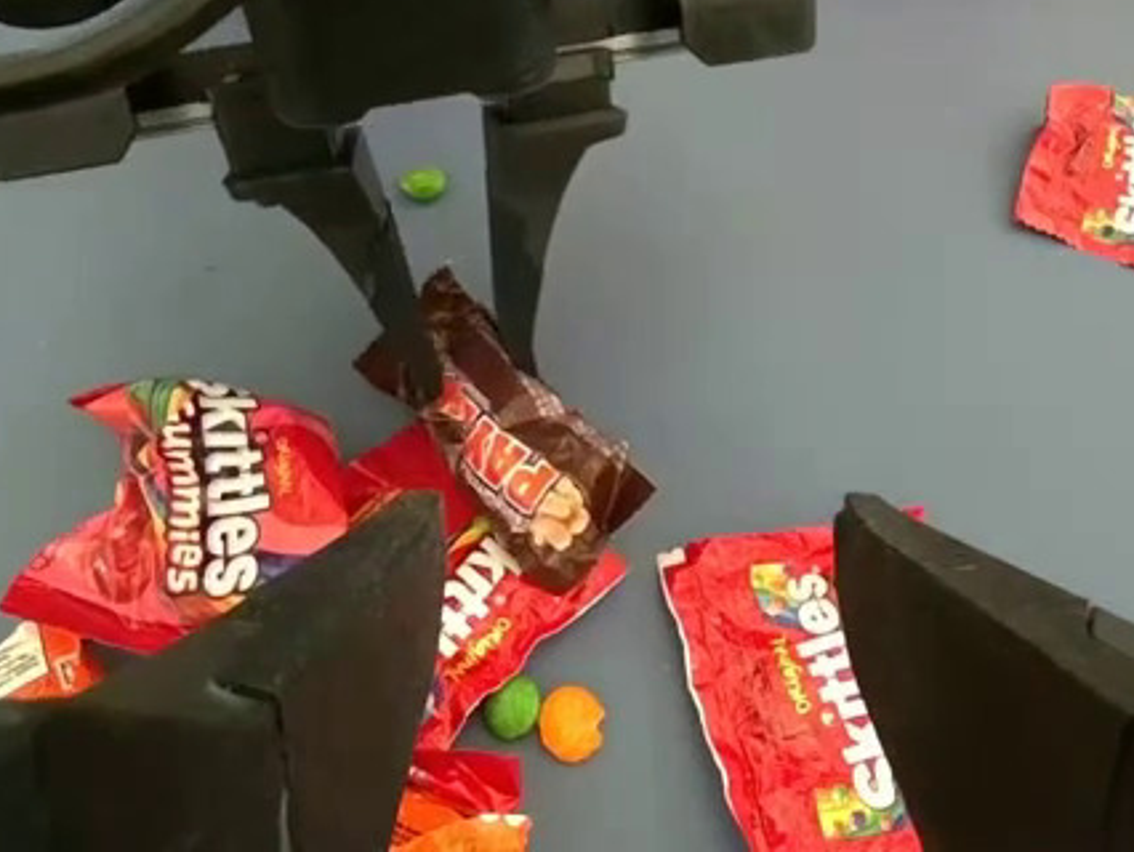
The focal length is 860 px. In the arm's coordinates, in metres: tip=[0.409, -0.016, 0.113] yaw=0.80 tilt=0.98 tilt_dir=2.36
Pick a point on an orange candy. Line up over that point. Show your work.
Orange candy: pixel (570, 717)
Spot straight below the gripper: (602, 735)
Offset right in the picture ≈ -0.008 m
Offset up in the picture ≈ 0.004 m
Picture right, in the arm's axes = (cos(yaw), sin(yaw)) = (cos(0.80), sin(0.80)) = (0.697, 0.717)
Picture up, in the arm's axes = (-sin(yaw), cos(yaw)) = (-0.717, 0.697)
Move = offset right × picture right + offset up × picture up = -0.008 × (0.697, 0.717) + 0.004 × (-0.717, 0.697) = (-0.008, -0.003) m
New position = tip + move = (0.409, -0.016) + (-0.008, -0.003) = (0.401, -0.019) m
Distance to move = √((-0.008)² + (-0.003)²) = 0.009 m
Already lined up (within 0.02 m)? 0.009 < 0.02, so yes
